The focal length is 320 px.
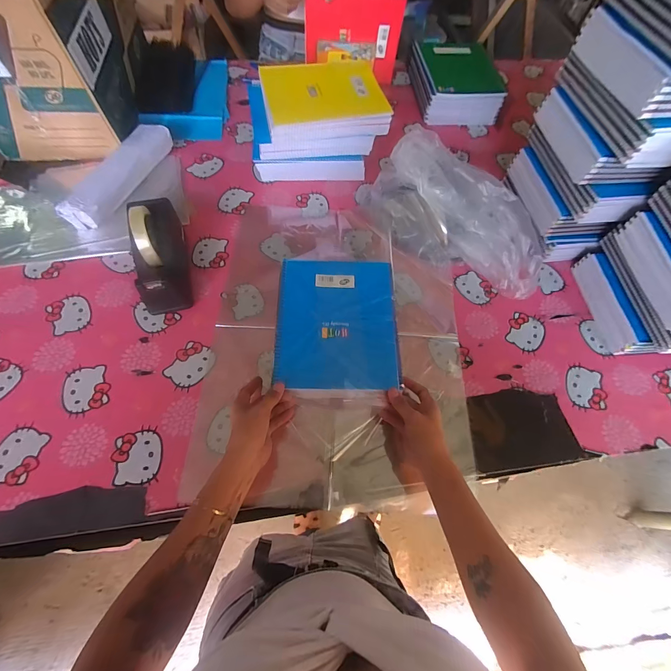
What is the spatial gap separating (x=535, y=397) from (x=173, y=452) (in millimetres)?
632

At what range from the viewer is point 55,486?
47.9 centimetres

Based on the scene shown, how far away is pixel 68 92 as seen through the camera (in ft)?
2.179

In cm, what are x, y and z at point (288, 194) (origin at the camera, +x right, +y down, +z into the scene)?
(-11.2, -33.7, 77.2)

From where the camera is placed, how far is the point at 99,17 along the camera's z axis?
0.712m

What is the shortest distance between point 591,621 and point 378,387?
5.142ft

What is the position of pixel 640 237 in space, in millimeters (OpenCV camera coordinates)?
(537, -173, 568)

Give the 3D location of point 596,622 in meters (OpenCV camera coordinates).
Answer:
(1.009, 1.108, 1.245)

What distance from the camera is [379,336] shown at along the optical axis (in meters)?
0.547

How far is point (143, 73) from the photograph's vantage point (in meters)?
0.882

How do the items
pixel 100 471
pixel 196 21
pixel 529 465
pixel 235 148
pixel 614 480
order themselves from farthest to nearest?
1. pixel 196 21
2. pixel 614 480
3. pixel 235 148
4. pixel 529 465
5. pixel 100 471

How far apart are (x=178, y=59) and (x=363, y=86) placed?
0.641m

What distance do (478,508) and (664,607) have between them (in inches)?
64.56

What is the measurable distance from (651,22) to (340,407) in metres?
0.714

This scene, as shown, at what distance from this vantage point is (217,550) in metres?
0.382

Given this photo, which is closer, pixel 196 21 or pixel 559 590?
pixel 559 590

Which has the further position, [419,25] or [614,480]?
[419,25]

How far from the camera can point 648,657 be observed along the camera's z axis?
108.9 cm

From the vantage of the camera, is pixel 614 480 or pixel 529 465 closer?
pixel 529 465

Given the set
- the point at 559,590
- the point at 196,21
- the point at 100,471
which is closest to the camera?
the point at 100,471

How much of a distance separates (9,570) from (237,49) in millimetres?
2822

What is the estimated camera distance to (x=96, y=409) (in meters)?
0.534

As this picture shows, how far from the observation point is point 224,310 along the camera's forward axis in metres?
0.624
